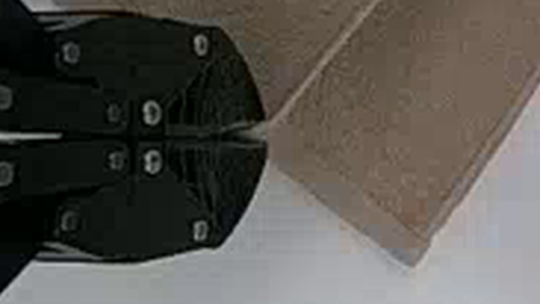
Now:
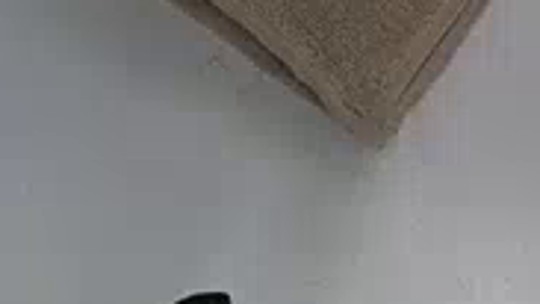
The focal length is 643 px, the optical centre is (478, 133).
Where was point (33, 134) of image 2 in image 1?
[118, 287]
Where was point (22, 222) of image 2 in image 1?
out of view
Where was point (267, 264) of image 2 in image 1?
out of view
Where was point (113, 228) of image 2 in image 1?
out of view
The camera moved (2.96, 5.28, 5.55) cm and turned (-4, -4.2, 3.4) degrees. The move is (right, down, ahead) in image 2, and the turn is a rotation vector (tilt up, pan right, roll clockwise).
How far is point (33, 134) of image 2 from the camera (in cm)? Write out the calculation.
Same point in image 1: (118, 287)
Lens distortion: small
Without the rotation = (118, 287) rotated by (4, 4.2, -3.4) degrees = (190, 254)
Disparity in x = 190 - 33 = 157 px
Pixels from centre = 190 - 478 = -288 px
Depth = (focal length · move right - pixels from centre · move ahead) / disparity = (643 · 2.96 - (-288) · 5.55) / 157 = (1903.28 - (-1598.4)) / 157 = 3501.68 / 157 = 22.3 cm
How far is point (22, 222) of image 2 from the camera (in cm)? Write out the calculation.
Same point in image 1: out of view, so can't triangulate
Depth by eye ≈ 22.3 cm
